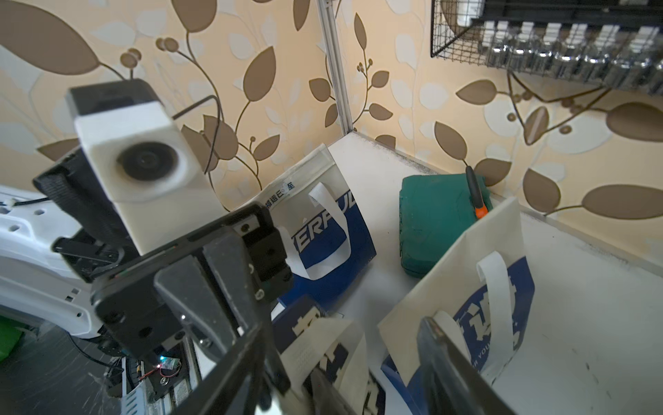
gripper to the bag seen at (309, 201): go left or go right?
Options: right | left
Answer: left
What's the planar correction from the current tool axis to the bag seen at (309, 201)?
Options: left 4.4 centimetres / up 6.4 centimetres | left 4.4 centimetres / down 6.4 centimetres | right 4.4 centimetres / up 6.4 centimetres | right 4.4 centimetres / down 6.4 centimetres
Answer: left 4.4 centimetres / down 6.4 centimetres
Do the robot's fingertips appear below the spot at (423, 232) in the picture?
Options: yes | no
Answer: yes
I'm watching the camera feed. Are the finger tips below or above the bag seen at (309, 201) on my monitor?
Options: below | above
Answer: below
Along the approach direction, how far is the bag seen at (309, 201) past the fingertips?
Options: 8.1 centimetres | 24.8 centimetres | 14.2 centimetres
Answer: 24.8 centimetres
